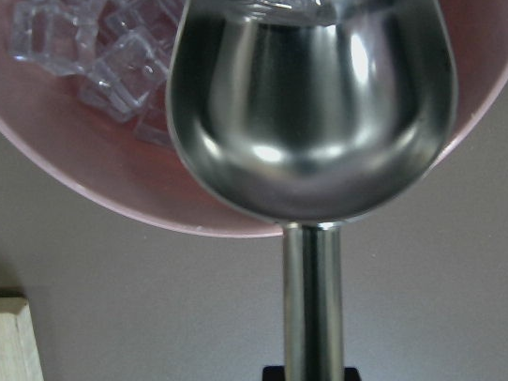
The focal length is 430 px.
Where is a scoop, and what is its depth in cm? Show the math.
Location: (304, 120)
Edges: (180, 156), (437, 155)
Span in pixels = sqrt((437 - 180)**2 + (156 - 155)**2) = 257 px
Actual span ~ 9.0 cm
Distance = focal length * actual span / span in pixels = 430 * 9.0 / 257 = 15.1 cm
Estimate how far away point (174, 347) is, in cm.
28.7
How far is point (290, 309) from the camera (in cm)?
11.1
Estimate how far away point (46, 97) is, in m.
0.18
